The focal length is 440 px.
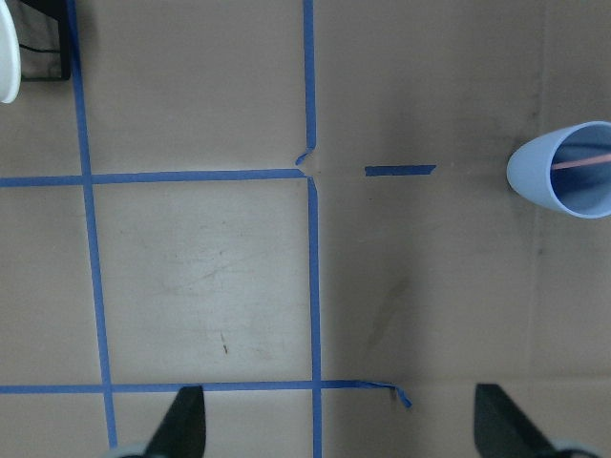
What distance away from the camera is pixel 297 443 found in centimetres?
51.3

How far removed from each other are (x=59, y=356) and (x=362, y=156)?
0.41m

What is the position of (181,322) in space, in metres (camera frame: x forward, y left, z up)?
(0.492, 0.142, -0.104)

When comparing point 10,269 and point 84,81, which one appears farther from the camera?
point 10,269

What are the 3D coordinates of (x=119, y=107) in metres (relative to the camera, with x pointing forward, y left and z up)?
(0.457, 0.197, 0.126)

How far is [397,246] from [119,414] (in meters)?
0.37

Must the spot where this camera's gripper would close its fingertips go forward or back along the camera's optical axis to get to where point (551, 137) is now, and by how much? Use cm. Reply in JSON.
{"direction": "forward", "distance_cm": 21.6}

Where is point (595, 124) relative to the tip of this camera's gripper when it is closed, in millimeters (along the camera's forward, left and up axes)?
(192, -217, 142)

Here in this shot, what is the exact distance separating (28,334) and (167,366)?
0.16 metres

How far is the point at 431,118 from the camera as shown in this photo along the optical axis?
0.46 m

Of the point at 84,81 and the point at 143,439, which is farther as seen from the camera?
the point at 143,439

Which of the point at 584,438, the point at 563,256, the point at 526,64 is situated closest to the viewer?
the point at 526,64

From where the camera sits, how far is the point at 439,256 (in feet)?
1.56

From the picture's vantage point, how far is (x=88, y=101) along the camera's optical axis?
457 mm

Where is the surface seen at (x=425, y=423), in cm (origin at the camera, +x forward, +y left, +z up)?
(50.7, -13.3, -22.4)

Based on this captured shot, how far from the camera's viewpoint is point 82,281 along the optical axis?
0.49 m

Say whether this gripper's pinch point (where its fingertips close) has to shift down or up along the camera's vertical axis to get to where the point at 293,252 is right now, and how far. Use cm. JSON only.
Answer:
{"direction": "up", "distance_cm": 3.2}

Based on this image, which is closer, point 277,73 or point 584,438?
point 277,73

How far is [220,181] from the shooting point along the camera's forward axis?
468 millimetres

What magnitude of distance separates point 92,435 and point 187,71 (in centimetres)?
42.9

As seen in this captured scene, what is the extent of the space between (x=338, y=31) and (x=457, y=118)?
0.494 ft

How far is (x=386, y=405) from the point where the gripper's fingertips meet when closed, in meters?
0.38

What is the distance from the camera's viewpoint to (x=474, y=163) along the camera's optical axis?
0.46 m

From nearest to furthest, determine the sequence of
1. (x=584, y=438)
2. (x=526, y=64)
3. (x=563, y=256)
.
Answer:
(x=526, y=64) → (x=563, y=256) → (x=584, y=438)

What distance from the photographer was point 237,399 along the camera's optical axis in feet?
1.66

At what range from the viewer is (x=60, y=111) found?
0.46 m

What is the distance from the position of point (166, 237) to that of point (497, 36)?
0.40 meters
